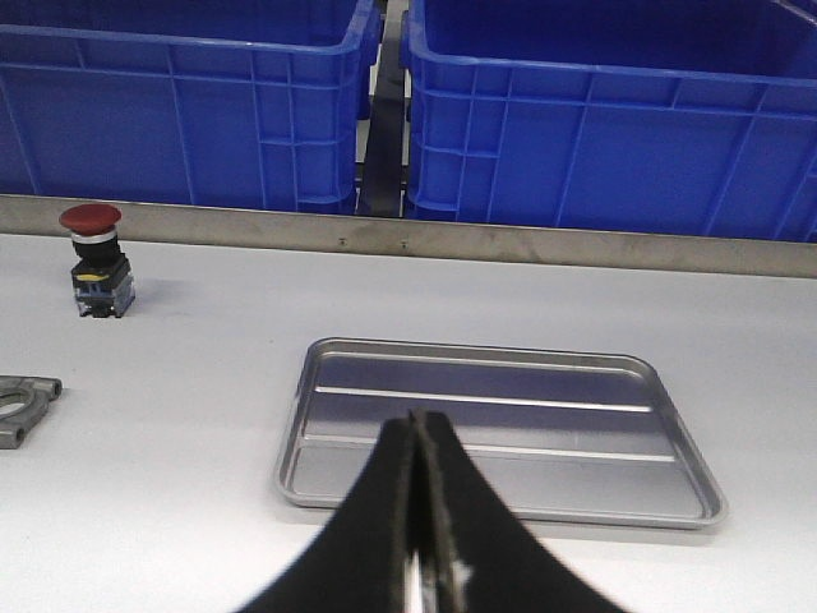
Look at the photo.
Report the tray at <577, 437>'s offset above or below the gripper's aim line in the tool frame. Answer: 14.3 cm down
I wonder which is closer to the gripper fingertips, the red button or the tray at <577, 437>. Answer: tray
